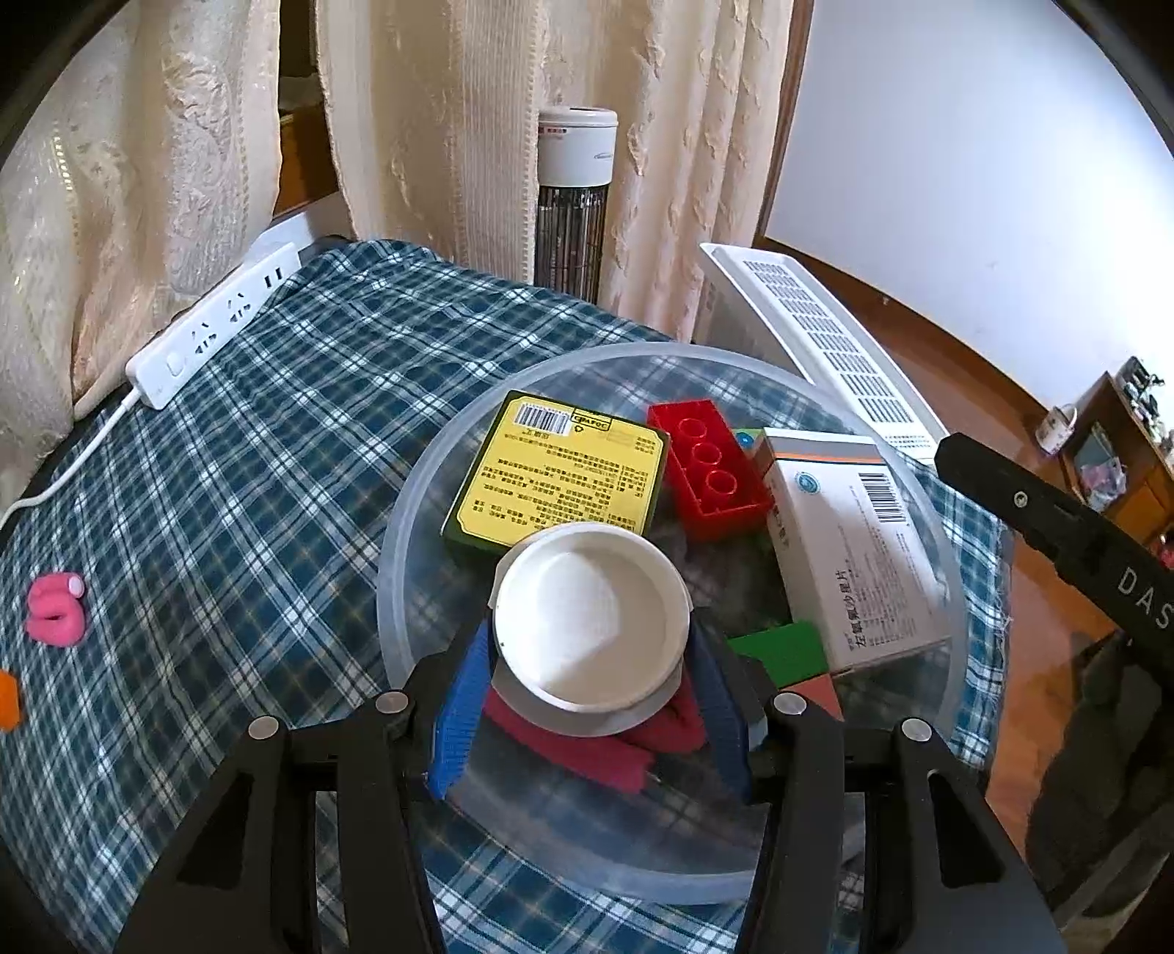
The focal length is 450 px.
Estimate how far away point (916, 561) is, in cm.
14.3
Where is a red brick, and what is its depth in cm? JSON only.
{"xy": [709, 470], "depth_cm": 17.9}
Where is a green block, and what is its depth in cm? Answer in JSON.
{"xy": [786, 650], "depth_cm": 12.6}
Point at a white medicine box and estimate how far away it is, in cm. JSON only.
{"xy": [852, 544], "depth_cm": 14.5}
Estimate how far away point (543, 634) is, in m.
0.111
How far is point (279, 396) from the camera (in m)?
0.225
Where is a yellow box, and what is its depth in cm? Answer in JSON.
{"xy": [558, 478], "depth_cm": 15.3}
